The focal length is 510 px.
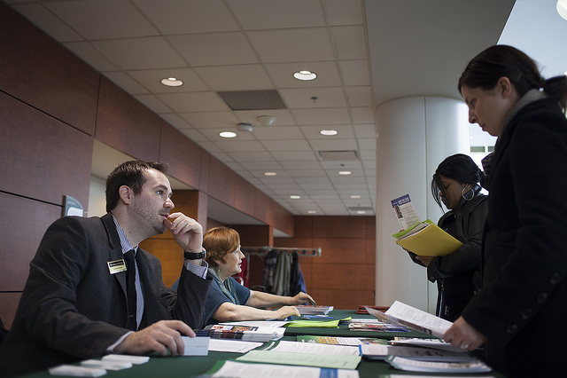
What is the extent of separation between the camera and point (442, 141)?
496 centimetres

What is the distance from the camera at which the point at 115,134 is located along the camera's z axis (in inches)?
202

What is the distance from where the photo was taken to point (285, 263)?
9938mm

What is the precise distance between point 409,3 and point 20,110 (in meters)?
2.93

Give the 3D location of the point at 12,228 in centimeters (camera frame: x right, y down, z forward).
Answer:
(-201, 29, 377)

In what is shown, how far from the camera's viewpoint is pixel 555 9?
4.02m

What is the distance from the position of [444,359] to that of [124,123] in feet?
15.4

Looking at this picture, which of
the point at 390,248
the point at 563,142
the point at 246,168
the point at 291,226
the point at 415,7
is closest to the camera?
the point at 563,142

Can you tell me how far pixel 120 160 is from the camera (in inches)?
221

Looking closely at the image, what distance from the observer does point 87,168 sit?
463cm

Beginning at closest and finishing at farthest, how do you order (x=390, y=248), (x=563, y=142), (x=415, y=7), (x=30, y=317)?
(x=563, y=142)
(x=30, y=317)
(x=415, y=7)
(x=390, y=248)

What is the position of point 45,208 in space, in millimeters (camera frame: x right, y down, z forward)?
(-1915, 160, 4098)

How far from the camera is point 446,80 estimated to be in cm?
471

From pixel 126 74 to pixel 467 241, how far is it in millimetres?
3713

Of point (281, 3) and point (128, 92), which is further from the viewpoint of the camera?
point (128, 92)

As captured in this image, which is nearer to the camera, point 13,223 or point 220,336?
point 220,336

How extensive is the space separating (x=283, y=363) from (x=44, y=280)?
0.83m

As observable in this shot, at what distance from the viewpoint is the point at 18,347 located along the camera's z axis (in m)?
1.56

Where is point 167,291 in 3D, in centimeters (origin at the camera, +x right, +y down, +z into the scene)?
(-52, 46, 229)

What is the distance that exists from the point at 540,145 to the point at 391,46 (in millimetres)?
3002

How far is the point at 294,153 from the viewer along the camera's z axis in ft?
25.9

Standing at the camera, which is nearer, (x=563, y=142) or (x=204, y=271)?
(x=563, y=142)

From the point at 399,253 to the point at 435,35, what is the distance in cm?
207
